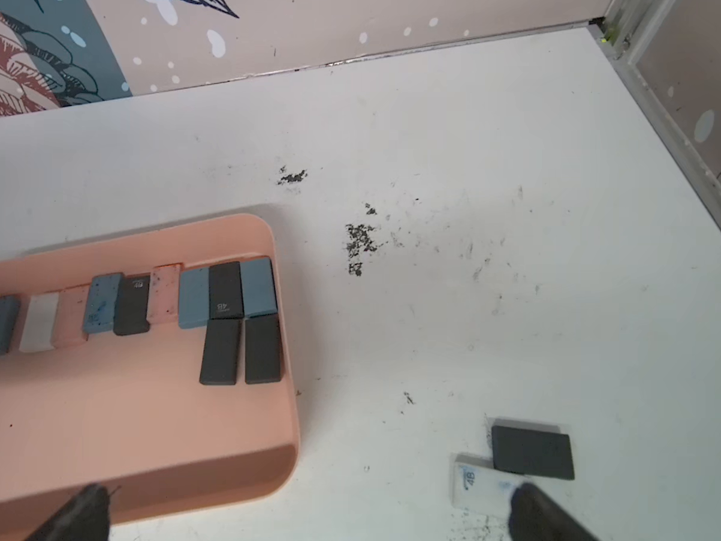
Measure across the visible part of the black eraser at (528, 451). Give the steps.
Physical size ≈ 4.7 cm
Edge pixels: (493, 447), (571, 457)
Size in pixels = sqrt((571 - 493)^2 + (457 - 447)^2) = 79 px
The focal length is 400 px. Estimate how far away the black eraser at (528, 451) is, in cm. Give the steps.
Distance from the camera = focal length * physical size / size in pixels = 400 * 4.7 / 79 = 23.8 cm
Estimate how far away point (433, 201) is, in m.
0.35
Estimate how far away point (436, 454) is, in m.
0.27
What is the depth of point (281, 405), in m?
0.28
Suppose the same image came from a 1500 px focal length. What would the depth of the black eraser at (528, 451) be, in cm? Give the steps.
Distance from the camera = focal length * physical size / size in pixels = 1500 * 4.7 / 79 = 89.2 cm
